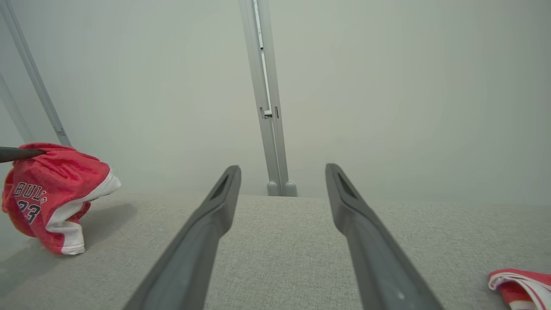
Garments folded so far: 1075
1. Please report the distance between the lens and point (139, 111). In inches, please.
About 32.0 in
2. How far would I have to move to get from point (95, 114) to point (139, 111) in a straight line in inches?
About 9.8 in
3. Depth reading at the grey post at (263, 98) in inches?
About 26.1 in
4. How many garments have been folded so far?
So far, 1075 garments have been folded.
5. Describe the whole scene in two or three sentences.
Two grey gripper fingers reach over a pale, textured surface in front of a plain whitish wall with grey metal strips. On the left, a dark pointed tool is at a crumpled red and white garment with lettering on it. Part of another red and white item shows at the lower right edge.
6. The grey post at (263, 98) and point (207, 147): distance in inches?
About 11.5 in
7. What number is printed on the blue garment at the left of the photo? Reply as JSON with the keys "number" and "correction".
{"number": "23", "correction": "The garment is red, not blue."}
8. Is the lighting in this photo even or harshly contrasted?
The lighting is soft and fairly even, with only faint shadows.
